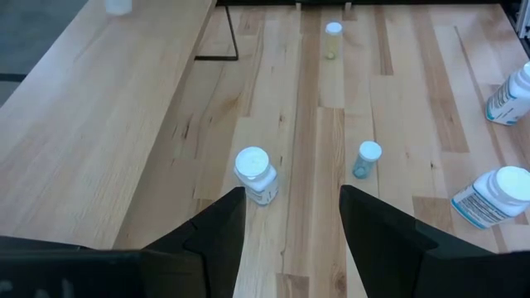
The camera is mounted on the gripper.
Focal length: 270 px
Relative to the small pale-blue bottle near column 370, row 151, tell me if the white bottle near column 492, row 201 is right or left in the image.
right

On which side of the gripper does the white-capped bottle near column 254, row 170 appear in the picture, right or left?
left

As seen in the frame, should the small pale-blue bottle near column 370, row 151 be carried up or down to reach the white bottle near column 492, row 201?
down

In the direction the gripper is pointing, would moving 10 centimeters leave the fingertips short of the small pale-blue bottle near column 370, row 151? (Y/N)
Y

